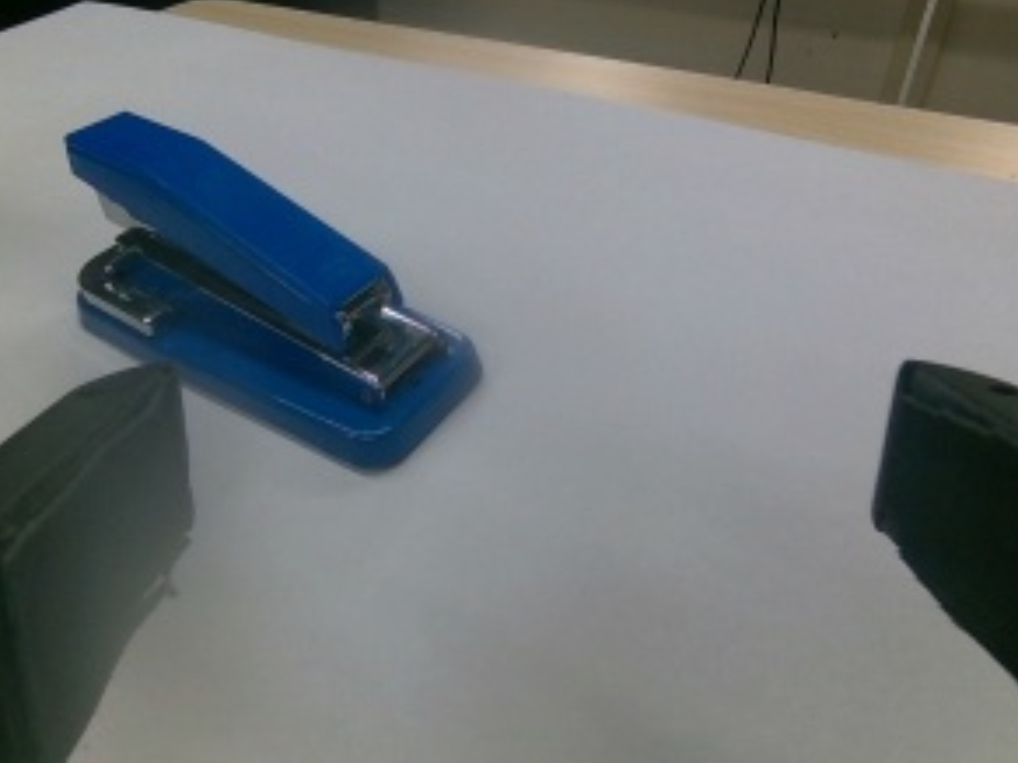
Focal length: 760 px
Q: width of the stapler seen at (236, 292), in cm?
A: 5.8
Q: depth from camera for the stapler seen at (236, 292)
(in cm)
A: 21.3
